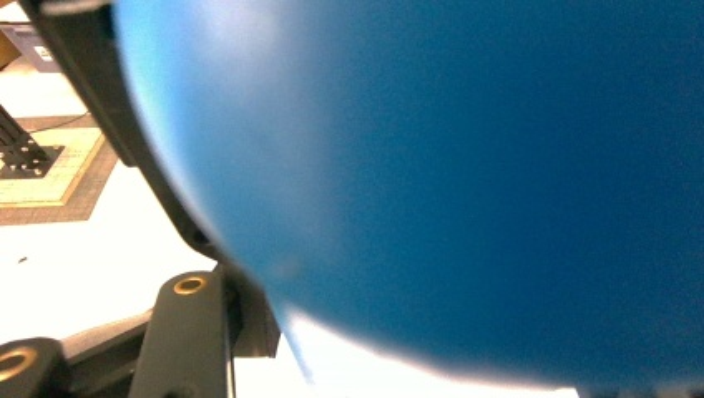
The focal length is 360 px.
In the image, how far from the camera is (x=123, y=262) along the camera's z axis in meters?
1.037

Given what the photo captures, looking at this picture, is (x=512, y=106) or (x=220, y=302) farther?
(x=220, y=302)

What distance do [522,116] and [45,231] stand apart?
4.657 ft

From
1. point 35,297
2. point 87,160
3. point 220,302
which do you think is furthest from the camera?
point 87,160

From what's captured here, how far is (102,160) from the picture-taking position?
1.314m

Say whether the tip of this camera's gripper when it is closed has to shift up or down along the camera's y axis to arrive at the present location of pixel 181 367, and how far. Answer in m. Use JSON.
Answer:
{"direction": "down", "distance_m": 0.022}

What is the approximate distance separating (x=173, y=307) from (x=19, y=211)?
147.7 cm

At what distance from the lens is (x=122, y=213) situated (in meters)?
1.158

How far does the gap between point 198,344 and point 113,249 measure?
121.7cm

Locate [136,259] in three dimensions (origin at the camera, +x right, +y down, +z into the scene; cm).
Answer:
(-62.7, 17.9, 104.9)

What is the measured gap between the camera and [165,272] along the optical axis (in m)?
1.025

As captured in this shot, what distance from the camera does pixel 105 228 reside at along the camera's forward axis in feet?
3.657

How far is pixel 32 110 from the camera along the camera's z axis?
1.471 meters

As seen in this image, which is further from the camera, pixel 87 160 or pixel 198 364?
pixel 87 160

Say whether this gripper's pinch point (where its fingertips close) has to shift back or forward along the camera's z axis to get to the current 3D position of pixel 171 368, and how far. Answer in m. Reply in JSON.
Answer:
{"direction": "back", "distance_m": 0.053}

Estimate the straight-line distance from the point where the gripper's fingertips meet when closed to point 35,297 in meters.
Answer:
1.222

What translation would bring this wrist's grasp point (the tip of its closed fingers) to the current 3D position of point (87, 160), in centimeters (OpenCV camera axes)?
(-96.0, -14.5, 117.6)

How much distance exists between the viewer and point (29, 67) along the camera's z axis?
170.9 centimetres

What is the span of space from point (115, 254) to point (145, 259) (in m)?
0.093

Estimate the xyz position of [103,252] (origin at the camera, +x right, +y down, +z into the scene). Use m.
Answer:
(-0.730, 0.161, 1.055)

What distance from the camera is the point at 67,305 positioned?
941mm

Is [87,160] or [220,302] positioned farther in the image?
[87,160]

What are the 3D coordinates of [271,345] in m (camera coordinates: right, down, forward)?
(-0.019, 0.036, 0.087)

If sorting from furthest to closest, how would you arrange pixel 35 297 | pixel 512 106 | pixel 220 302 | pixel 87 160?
pixel 87 160 → pixel 35 297 → pixel 220 302 → pixel 512 106

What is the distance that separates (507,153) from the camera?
0.178 ft
